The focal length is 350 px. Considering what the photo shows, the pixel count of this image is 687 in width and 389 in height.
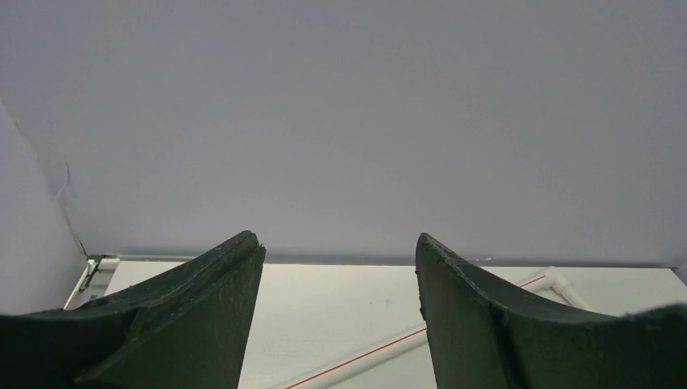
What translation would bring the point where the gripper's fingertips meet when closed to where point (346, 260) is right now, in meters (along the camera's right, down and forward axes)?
(0.001, 0.096, 0.490)

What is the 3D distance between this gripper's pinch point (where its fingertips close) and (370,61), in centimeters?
30.7

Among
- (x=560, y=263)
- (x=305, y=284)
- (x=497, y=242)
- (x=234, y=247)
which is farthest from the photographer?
(x=560, y=263)

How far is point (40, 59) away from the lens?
0.37 meters

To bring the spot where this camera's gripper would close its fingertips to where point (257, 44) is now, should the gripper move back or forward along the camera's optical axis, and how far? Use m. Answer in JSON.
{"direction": "forward", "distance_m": 0.227}

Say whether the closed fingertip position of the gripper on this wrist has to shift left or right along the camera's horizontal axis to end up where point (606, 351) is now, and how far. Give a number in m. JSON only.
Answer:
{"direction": "right", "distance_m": 0.035}

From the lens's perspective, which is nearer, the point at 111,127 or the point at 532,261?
the point at 111,127

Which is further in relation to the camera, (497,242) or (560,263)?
(560,263)

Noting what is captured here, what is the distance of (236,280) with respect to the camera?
0.381 feet

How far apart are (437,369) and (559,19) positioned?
16.88 inches

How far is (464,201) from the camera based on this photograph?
0.57 metres

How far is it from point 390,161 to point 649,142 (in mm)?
392

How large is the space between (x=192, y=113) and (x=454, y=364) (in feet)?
1.39

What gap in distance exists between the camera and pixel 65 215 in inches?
20.11

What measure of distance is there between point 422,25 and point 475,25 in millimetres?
59

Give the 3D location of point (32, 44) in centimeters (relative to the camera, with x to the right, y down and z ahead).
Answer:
(-32.4, -15.8, 35.7)

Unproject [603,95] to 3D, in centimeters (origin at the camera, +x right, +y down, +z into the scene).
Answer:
(33.6, -13.6, 45.8)

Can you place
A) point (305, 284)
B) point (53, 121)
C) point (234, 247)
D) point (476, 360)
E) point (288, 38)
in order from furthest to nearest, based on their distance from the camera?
point (305, 284) > point (53, 121) > point (288, 38) > point (234, 247) > point (476, 360)

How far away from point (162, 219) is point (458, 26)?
0.49 metres

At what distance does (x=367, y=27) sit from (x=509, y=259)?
524 millimetres

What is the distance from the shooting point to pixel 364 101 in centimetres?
43.4

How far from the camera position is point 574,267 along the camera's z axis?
2.347ft

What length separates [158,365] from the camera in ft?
0.23

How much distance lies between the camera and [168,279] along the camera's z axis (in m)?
0.09

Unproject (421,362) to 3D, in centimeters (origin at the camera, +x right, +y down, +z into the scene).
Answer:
(10.8, 24.2, 51.6)

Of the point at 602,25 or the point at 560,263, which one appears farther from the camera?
the point at 560,263

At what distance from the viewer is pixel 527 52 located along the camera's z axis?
41.0cm
